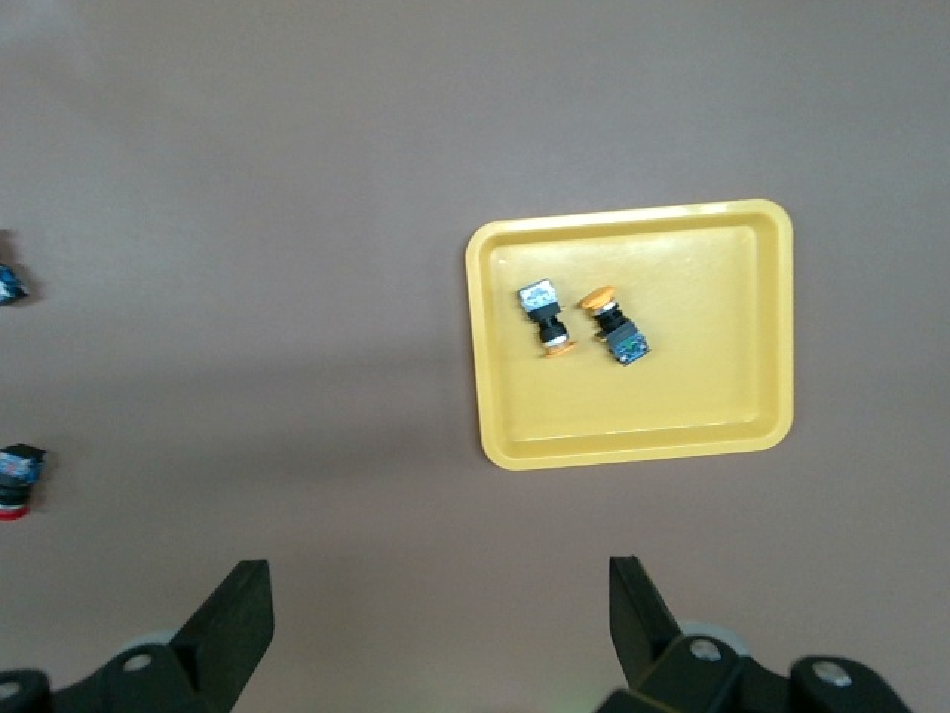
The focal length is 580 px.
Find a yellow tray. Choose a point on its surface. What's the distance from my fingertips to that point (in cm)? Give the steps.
Where the fingertips would meet: pixel (440, 568), depth ≈ 16.4 cm
Yellow tray: pixel (701, 274), depth ≈ 61.3 cm
Ahead = object depth − fingertip depth = 61.3 − 16.4 = 44.9 cm
Right of the fingertips ≈ 24.9 cm
Down from the fingertips ≈ -15.1 cm
Total distance = √(ahead² + right² + down²) = √(44.9² + 24.9² + (-15.1)²) = 53.5 cm
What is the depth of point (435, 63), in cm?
58.1
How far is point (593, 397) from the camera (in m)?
0.636
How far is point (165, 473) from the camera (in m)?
0.653
